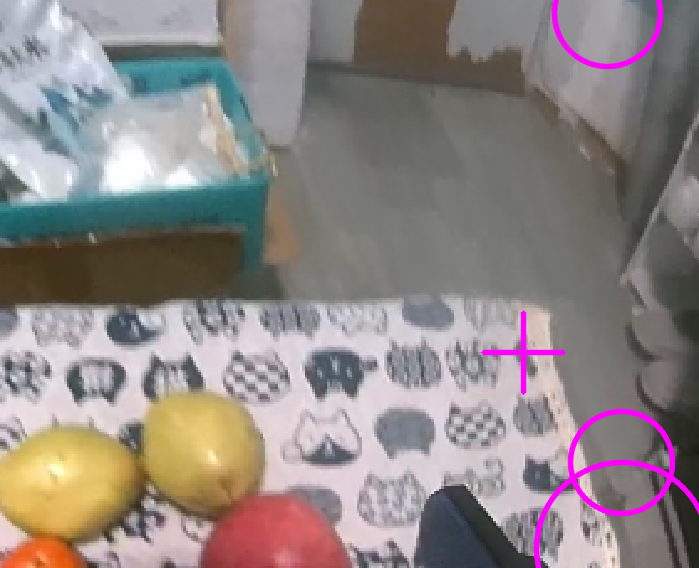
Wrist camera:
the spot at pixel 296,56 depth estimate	1.14 metres
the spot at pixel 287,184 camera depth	1.20 metres
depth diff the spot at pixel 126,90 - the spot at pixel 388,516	0.33 metres
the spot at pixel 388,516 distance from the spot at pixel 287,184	0.94 metres
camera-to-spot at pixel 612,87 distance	1.52 metres
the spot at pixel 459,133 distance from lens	1.51 metres
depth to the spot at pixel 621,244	1.31 metres
